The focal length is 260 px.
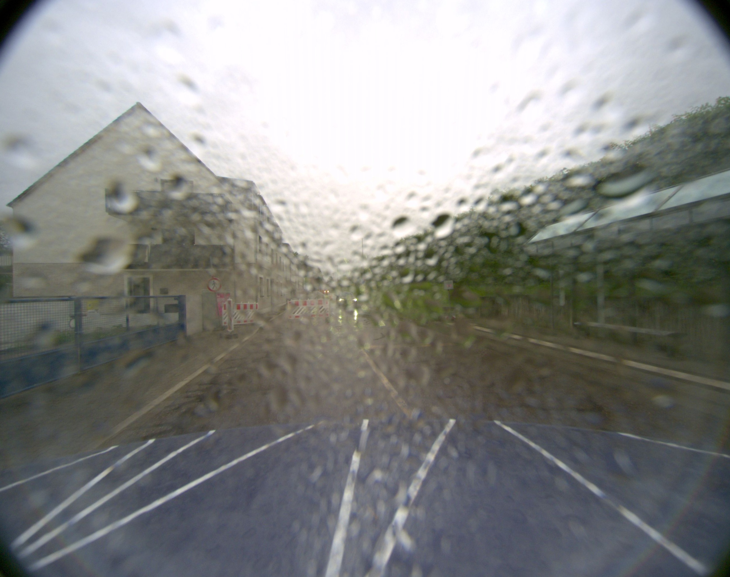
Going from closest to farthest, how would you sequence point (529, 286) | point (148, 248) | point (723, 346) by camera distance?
point (723, 346) < point (529, 286) < point (148, 248)

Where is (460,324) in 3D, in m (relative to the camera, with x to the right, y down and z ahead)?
(3.98, 1.40, 10.88)

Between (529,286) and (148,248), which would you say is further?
(148,248)

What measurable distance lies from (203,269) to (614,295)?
17627 millimetres

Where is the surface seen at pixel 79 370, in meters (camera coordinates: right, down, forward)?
(-5.74, 1.57, 5.13)

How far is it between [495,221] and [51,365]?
1458 cm

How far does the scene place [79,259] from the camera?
14.3 m

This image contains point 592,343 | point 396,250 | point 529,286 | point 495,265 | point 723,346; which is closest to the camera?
point 723,346

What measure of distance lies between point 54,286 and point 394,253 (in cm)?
2422

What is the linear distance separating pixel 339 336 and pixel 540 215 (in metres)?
9.16

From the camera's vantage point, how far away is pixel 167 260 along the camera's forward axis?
13644 millimetres

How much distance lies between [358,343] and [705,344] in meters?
7.50

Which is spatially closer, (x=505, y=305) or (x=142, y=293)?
(x=505, y=305)

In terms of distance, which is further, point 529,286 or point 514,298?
point 529,286

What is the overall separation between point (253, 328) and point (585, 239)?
12169 mm

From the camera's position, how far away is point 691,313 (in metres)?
5.12

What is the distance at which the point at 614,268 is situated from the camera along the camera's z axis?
7.92 meters

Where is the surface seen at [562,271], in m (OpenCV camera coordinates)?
(7.35, -0.74, 9.63)

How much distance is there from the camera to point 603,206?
777 cm

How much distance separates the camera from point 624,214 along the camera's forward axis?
202 inches

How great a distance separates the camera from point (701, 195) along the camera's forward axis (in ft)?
13.2

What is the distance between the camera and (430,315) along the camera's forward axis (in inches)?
511

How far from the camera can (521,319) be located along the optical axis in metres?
9.54
